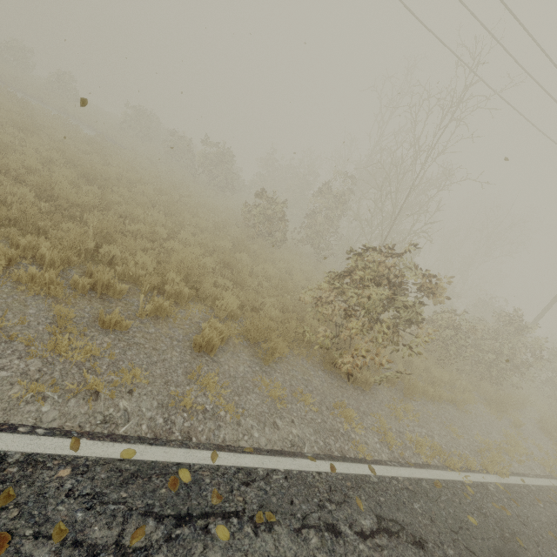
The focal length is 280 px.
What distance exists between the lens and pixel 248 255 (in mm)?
10828

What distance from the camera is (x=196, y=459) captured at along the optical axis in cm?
306

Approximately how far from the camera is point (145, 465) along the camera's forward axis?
2770 millimetres

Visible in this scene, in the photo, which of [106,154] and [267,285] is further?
[106,154]

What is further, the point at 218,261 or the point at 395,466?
the point at 218,261

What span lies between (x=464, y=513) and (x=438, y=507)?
0.58m

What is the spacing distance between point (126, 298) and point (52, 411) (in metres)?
2.52

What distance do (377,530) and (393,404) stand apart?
3685mm

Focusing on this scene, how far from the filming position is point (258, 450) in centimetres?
364

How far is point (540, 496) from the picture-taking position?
596 cm

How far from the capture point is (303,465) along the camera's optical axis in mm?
3699

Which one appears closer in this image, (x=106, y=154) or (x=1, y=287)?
(x=1, y=287)

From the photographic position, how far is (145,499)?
2508 mm

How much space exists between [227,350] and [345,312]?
9.93 ft

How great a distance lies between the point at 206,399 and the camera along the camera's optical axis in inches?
159

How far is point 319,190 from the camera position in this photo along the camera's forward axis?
15078 mm

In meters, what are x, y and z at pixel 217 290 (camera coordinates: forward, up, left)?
(6.92, -0.29, 1.52)

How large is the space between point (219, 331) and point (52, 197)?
19.3ft

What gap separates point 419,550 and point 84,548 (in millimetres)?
3647

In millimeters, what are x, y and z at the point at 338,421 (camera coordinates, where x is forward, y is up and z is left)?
(5102, -2623, -1108)

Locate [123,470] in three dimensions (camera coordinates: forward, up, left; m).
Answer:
(2.63, -1.81, 1.47)

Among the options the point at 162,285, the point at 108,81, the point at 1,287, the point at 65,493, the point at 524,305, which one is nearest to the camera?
the point at 65,493

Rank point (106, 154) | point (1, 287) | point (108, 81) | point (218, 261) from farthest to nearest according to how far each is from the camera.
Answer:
1. point (108, 81)
2. point (106, 154)
3. point (218, 261)
4. point (1, 287)
